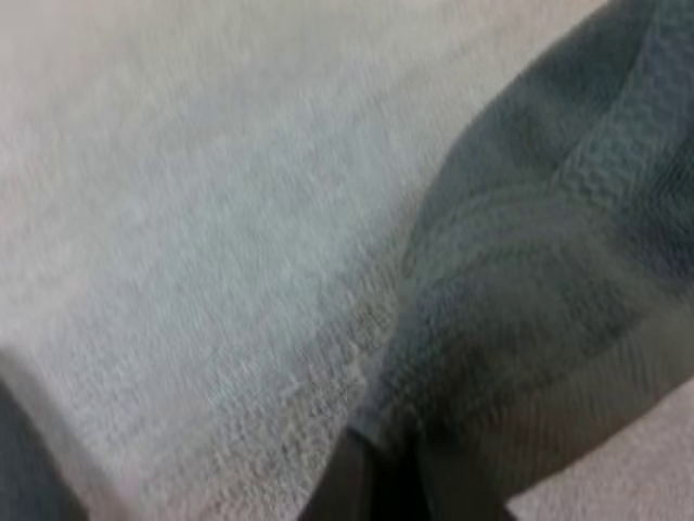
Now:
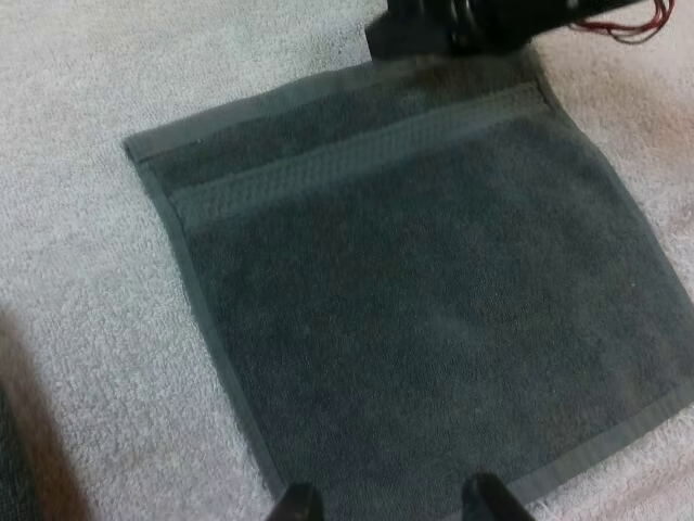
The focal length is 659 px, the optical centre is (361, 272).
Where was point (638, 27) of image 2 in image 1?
out of view
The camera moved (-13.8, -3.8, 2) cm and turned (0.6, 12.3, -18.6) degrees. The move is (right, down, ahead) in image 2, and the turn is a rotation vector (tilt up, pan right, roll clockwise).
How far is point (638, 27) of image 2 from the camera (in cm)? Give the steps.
Match in image 1: out of view, so can't triangulate
Estimated depth ≈ 47.6 cm
